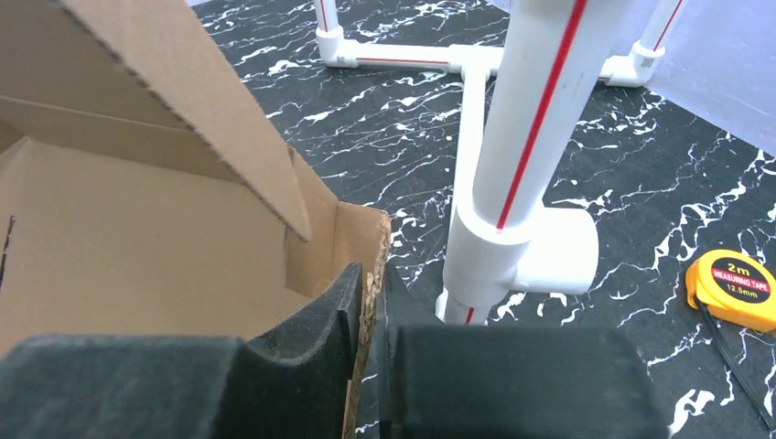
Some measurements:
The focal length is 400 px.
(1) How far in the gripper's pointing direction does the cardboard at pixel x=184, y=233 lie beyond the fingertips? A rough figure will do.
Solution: 5 cm.
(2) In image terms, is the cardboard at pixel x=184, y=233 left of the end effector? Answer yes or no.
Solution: Yes
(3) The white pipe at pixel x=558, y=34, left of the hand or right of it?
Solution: The white pipe at pixel x=558, y=34? right.
